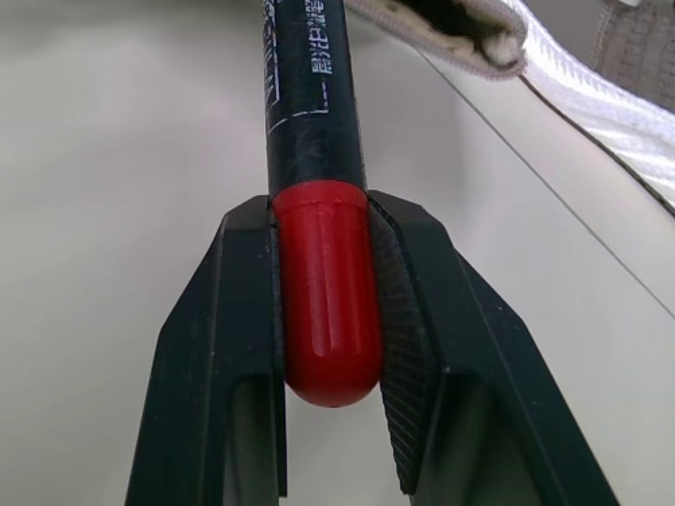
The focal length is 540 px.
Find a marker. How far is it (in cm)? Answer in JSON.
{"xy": [333, 343], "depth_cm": 7.1}
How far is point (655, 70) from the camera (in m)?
0.28
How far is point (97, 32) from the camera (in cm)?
19.5
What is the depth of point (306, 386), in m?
0.07
